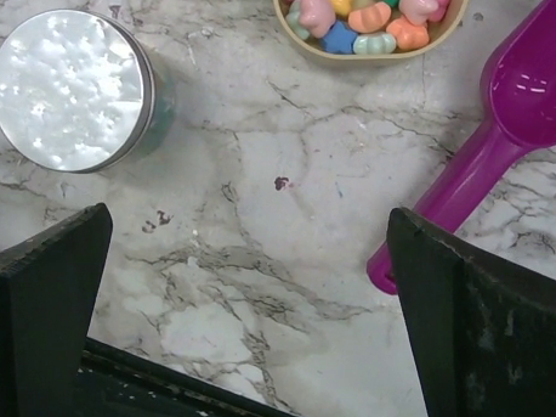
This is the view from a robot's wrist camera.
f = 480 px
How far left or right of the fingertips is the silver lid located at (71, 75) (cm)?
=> left 9.2 centimeters
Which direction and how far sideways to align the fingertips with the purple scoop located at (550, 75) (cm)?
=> right 16.4 centimeters
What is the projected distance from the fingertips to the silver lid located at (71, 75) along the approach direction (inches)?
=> approximately 4.2 inches
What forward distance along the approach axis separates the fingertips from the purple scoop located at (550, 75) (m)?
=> approximately 0.121 meters
